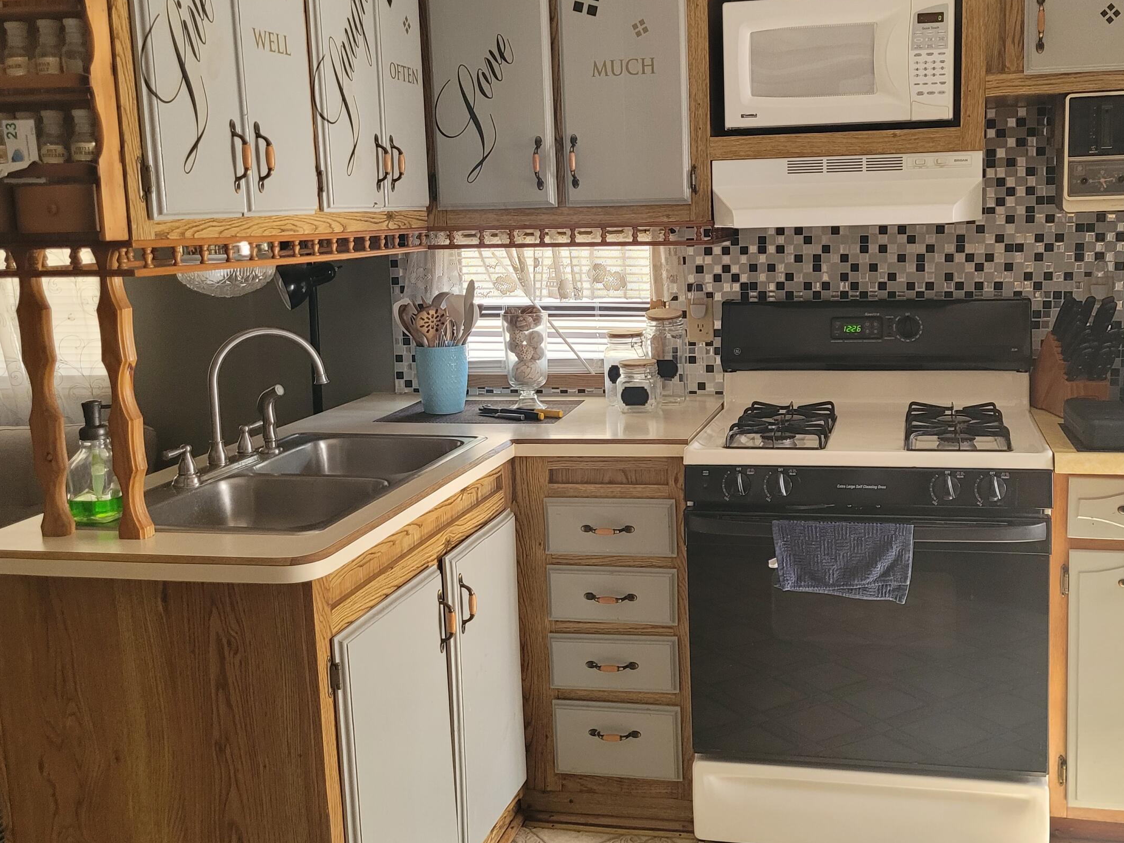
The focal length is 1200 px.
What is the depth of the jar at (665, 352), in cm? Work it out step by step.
Edges: (664, 302), (662, 401)
True size ≈ 25.9 cm
Apparent size = √((664 − 662)² + (401 − 302)²) = 99 px
Depth = focal length × true size ÷ apparent size = 1200 × 25.9 ÷ 99 = 313.9 cm
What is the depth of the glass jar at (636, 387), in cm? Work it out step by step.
Edges: (605, 383), (659, 383)
True size ≈ 14.0 cm
Apparent size = 659 − 605 = 54 px
Depth = focal length × true size ÷ apparent size = 1200 × 14.0 ÷ 54 = 311.1 cm
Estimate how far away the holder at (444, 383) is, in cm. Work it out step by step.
Edges: (441, 346), (441, 414)
True size ≈ 17.7 cm
Apparent size = 414 − 346 = 68 px
Depth = focal length × true size ÷ apparent size = 1200 × 17.7 ÷ 68 = 312.4 cm
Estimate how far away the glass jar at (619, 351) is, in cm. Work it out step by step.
Edges: (612, 329), (612, 402)
True size ≈ 19.5 cm
Apparent size = 402 − 329 = 73 px
Depth = focal length × true size ÷ apparent size = 1200 × 19.5 ÷ 73 = 320.5 cm
